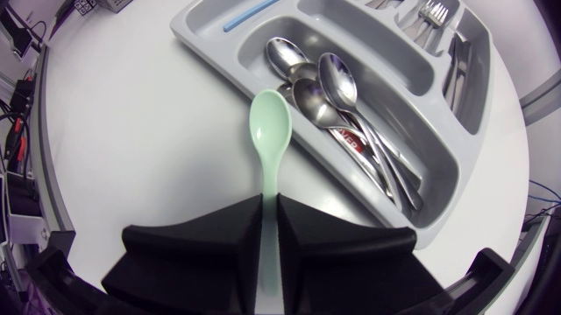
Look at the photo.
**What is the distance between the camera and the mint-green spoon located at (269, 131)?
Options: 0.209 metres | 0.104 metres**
0.104 metres

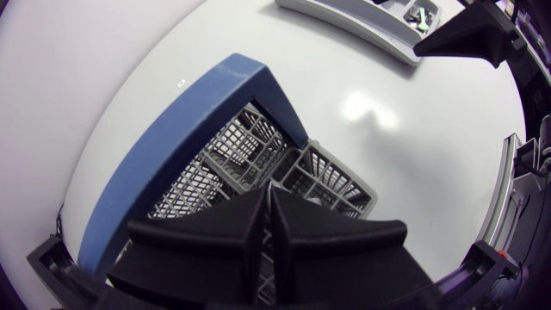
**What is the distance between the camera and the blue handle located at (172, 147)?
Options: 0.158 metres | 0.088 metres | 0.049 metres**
0.049 metres

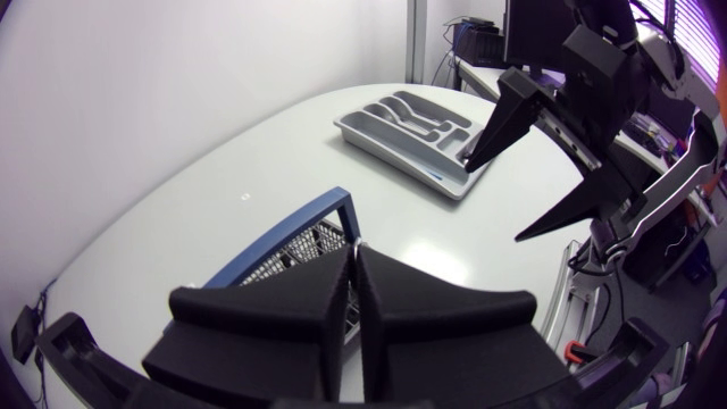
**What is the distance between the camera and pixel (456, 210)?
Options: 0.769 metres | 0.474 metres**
0.474 metres

